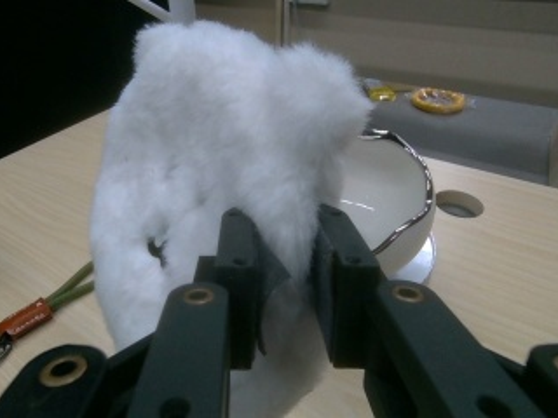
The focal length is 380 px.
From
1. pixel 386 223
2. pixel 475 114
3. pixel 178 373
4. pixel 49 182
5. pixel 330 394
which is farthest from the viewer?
pixel 475 114

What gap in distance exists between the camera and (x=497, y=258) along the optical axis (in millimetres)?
360

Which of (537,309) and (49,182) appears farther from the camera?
(49,182)

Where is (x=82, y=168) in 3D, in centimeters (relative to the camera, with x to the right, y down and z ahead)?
(-25.2, -5.3, 46.6)

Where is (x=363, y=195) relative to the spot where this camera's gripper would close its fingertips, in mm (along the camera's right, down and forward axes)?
(72, -18, 217)

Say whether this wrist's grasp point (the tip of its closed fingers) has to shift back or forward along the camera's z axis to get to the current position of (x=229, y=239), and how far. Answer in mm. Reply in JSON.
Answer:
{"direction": "back", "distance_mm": 31}

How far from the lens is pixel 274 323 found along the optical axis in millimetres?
88

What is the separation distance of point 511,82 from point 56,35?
1450 mm

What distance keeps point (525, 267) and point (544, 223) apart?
7.7 cm

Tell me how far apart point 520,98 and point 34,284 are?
161.5 centimetres

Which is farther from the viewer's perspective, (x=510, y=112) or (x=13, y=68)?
(x=510, y=112)

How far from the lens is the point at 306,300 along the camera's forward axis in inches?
3.54

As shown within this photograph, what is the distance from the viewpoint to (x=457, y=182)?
1.498ft

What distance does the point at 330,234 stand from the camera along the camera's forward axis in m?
0.086

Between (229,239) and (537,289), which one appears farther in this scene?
(537,289)

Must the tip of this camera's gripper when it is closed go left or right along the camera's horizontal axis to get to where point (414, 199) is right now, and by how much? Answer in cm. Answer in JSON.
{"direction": "right", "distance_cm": 10.0}

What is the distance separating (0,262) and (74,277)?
0.283 ft

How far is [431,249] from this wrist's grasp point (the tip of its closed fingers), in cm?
26.8

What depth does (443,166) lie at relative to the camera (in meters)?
0.485

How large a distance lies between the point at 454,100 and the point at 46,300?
229.2cm

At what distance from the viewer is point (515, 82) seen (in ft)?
4.615

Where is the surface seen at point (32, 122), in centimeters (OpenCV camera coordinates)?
(-54.0, -18.9, 78.2)

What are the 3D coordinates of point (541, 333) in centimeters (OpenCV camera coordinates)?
(19.5, 9.3, 29.8)

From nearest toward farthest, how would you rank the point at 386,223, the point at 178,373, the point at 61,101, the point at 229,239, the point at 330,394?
the point at 178,373, the point at 229,239, the point at 330,394, the point at 386,223, the point at 61,101

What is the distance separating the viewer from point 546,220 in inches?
15.94

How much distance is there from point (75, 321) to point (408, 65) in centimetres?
156.2

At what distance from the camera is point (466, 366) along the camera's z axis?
5.4cm
